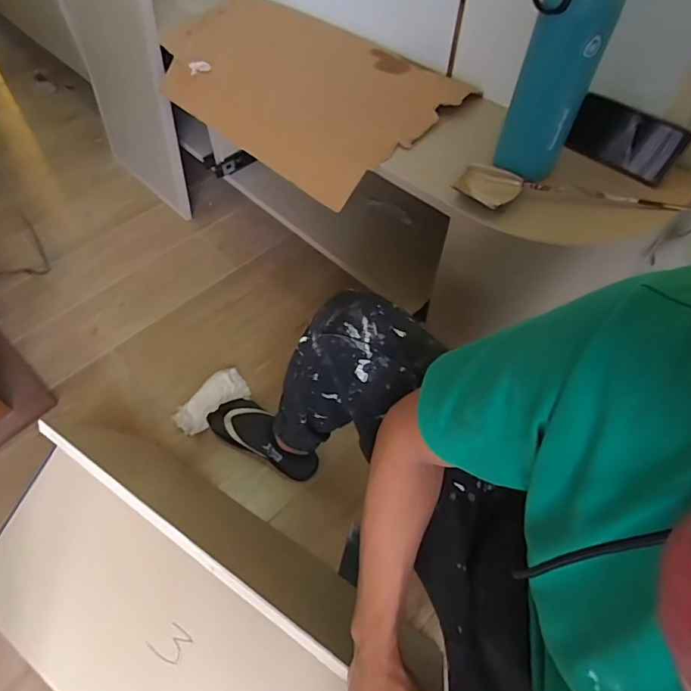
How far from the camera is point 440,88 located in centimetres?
83.9

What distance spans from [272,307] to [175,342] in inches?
10.77

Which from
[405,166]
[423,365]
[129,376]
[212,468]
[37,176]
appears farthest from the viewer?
[37,176]

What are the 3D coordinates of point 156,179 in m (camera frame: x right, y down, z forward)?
(-0.580, -0.505, 1.380)

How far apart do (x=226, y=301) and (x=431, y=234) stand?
55.2cm

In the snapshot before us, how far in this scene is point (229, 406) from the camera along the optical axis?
100.3 cm

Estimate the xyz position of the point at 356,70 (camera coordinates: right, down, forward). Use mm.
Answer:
(17, -513, 875)

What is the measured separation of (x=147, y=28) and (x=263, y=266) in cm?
60.3

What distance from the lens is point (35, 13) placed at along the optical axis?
142.4cm

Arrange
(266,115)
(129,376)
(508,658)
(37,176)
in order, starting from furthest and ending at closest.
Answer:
(37,176), (129,376), (266,115), (508,658)

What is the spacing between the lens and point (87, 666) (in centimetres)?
61.6

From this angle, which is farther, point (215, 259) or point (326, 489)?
point (215, 259)

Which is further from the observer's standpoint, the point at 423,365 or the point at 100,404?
the point at 100,404

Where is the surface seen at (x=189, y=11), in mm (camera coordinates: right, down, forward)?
(-381, -808, 1105)

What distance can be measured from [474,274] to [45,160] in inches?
60.65

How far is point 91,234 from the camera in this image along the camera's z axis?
137.9 centimetres

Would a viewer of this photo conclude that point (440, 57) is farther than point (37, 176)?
No

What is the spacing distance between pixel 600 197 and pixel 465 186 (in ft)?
0.644

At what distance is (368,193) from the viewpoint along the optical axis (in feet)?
3.718

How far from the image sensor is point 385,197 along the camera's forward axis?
112.6 cm

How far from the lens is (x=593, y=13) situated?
0.571m

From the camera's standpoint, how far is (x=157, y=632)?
2.038 feet

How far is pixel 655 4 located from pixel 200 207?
114.2 centimetres
